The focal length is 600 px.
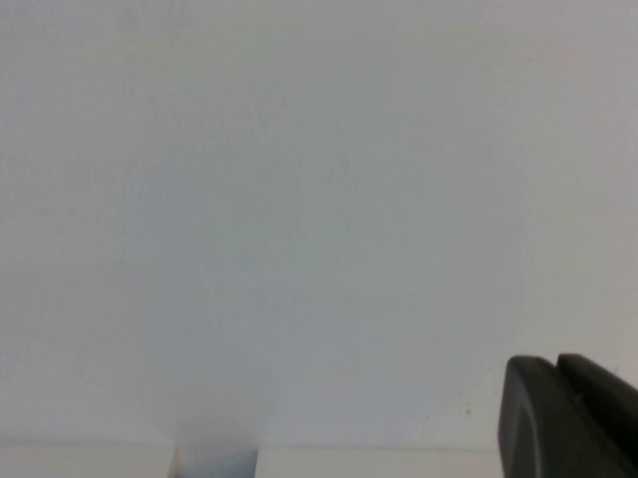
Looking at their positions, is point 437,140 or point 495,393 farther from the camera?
point 495,393

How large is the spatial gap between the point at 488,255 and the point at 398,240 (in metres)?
0.09

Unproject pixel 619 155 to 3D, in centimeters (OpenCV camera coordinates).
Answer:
(28.8, -8.7, 57.4)

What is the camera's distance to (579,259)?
60.6 cm

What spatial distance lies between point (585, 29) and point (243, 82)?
30.3cm

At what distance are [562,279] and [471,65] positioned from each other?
0.773 feet

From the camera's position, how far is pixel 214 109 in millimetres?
538

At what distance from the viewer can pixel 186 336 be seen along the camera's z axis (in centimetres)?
60.5

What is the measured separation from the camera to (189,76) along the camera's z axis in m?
0.53

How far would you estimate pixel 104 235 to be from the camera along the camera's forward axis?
0.57 metres

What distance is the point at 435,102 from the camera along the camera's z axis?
545 mm

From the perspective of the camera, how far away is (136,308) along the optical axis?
0.59 m

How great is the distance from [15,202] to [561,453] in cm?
57.5

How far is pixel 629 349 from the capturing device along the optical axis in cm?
63.6

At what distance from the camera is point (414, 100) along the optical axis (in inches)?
21.40

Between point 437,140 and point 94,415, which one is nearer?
point 437,140

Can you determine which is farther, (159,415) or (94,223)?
(159,415)

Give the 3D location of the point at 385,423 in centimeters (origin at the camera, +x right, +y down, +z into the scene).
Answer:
(7.5, 18.9, 64.7)

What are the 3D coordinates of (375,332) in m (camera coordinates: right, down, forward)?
(0.061, 0.087, 0.614)

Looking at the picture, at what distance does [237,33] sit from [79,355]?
34.9cm

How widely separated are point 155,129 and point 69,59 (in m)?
0.09
